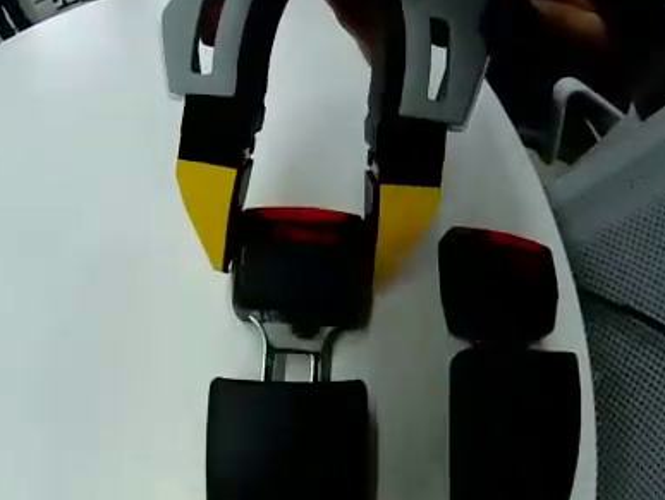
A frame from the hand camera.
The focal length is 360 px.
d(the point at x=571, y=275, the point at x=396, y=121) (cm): 14
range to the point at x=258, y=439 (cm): 9
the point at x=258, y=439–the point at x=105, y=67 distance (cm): 33
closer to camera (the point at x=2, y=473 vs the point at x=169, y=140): point at x=2, y=473
